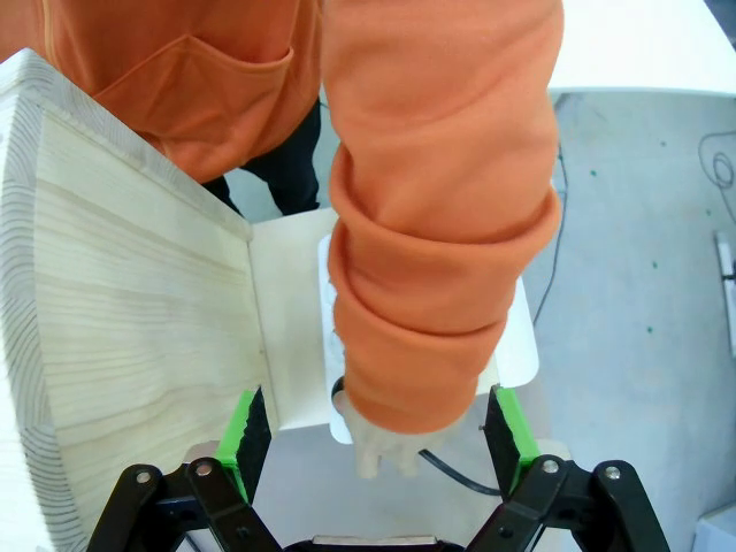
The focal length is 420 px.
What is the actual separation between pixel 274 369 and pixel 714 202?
75.27 inches

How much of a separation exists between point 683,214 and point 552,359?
0.853 m

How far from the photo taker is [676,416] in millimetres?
1243

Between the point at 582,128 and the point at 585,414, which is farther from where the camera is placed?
the point at 582,128

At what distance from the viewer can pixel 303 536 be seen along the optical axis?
0.404 metres

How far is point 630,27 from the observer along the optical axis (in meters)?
0.473

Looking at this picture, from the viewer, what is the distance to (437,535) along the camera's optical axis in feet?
1.305

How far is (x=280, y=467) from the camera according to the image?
0.415 metres

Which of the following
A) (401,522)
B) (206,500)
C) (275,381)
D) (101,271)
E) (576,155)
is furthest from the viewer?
(576,155)

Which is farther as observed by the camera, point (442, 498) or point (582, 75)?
point (582, 75)

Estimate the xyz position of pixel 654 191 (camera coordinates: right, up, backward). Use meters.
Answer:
(1.141, 0.377, -1.354)

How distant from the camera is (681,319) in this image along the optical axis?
1.287m

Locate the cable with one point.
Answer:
(452, 472)

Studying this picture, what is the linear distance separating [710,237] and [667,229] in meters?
0.257

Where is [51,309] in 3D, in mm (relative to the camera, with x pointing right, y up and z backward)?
(-113, -8, -118)

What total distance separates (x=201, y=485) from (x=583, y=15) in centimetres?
70.4

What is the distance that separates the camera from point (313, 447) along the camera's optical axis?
0.416m

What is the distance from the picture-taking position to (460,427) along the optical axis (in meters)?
0.413
